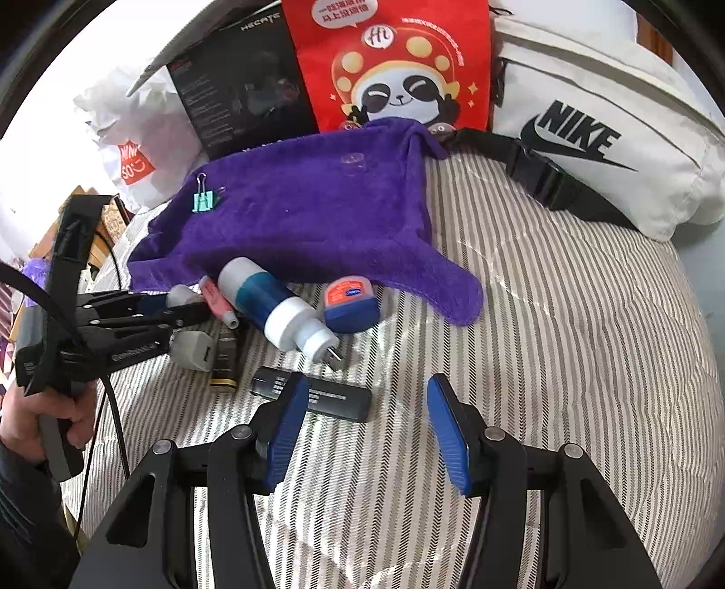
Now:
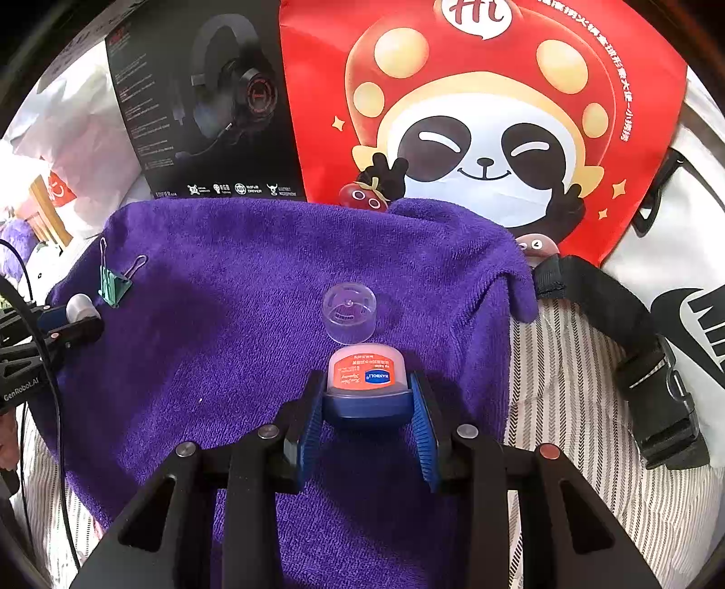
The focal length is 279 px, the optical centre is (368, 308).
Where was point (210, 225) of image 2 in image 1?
[273, 157]
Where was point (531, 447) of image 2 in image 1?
[452, 196]
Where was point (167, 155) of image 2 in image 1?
[226, 134]
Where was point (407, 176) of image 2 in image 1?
[367, 112]
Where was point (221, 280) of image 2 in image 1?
[285, 176]
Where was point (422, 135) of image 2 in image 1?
[369, 93]
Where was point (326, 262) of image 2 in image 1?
[338, 156]
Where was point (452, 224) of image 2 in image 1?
[391, 124]
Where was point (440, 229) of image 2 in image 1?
[386, 127]
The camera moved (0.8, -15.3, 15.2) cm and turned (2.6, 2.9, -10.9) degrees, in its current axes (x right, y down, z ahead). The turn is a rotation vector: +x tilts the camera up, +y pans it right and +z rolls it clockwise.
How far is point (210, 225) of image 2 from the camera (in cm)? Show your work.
In image 1: (273, 157)
Lens distortion: too large to triangulate
Depth ≈ 17.3 cm
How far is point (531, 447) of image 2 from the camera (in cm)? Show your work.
In image 1: (452, 196)
Lens distortion: too large to triangulate
Depth ≈ 10.9 cm
